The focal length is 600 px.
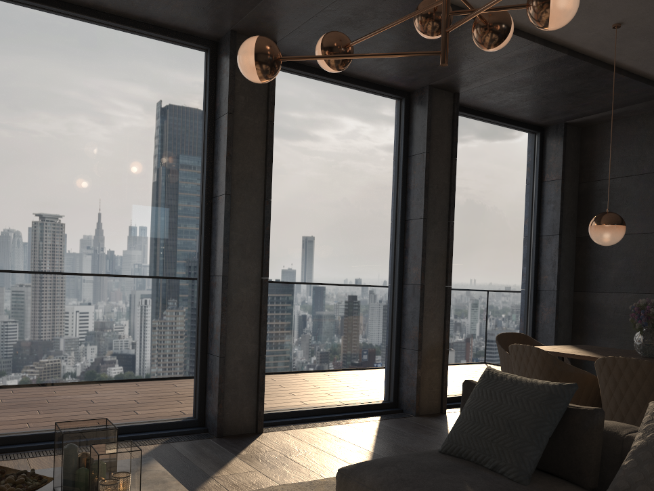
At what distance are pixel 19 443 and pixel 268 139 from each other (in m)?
2.76

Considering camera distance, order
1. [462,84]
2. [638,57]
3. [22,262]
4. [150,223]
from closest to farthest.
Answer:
[22,262] < [150,223] < [638,57] < [462,84]

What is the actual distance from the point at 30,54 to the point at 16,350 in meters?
1.96

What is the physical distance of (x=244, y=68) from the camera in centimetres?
259

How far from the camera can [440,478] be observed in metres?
2.39

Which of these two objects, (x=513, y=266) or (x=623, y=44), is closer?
(x=623, y=44)

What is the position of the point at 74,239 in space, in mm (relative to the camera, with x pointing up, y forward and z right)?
(40, 4171, -1749)

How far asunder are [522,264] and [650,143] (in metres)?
1.70

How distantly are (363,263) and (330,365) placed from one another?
0.97 meters

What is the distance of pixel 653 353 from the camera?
3.78m

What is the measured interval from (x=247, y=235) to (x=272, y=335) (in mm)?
918

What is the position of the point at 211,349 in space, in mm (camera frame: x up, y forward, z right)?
(-789, 4512, -881)

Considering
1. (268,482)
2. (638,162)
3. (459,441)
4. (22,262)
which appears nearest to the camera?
(459,441)

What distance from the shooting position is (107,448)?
85.5 inches

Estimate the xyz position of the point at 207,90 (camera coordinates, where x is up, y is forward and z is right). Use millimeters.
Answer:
(1182, 4713, -916)

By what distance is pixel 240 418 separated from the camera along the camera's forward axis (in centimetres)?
447

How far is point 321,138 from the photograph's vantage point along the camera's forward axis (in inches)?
207

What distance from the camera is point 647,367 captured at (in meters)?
3.05

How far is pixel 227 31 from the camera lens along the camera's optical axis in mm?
4578

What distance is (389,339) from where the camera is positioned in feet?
18.3

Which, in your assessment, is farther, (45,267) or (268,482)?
(45,267)

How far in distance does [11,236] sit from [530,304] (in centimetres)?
513

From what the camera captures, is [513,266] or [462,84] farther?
[513,266]
